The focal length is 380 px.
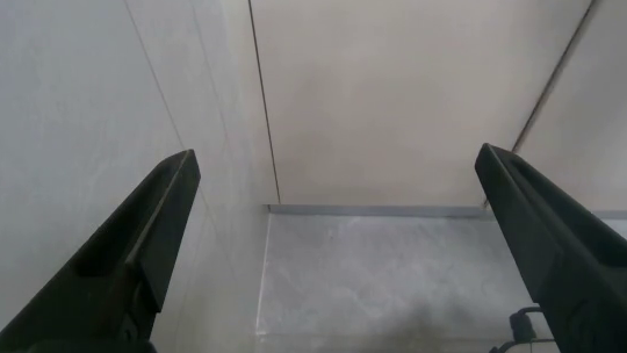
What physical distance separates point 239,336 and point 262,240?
21.3cm

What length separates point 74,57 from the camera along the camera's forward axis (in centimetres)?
17.7

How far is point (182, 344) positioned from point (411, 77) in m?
0.40

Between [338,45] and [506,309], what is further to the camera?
[506,309]

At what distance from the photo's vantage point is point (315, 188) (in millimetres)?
682

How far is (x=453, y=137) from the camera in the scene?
1.920 feet

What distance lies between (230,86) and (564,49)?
16.15 inches

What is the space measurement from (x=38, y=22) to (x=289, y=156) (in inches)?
18.40

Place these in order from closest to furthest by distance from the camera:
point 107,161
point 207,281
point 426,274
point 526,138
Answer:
point 107,161 < point 207,281 < point 526,138 < point 426,274

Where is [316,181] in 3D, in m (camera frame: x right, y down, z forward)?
(0.005, 0.009, 0.668)

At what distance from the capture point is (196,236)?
358 mm

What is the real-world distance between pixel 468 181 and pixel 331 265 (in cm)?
30.8

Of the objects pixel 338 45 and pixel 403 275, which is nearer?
pixel 338 45

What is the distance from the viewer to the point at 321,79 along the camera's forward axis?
0.49 meters

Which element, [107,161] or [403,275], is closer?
[107,161]

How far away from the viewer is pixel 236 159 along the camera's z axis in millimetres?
494

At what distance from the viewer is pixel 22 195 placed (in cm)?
15.2

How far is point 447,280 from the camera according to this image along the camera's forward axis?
2.449 feet

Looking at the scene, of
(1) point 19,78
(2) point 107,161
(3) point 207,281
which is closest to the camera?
(1) point 19,78

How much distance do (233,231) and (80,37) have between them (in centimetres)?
34.8

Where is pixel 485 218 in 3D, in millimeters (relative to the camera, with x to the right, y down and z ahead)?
(380, 93, 834)

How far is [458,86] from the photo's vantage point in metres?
0.51

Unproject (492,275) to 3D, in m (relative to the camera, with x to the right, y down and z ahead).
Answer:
(0.356, 0.197, 0.751)
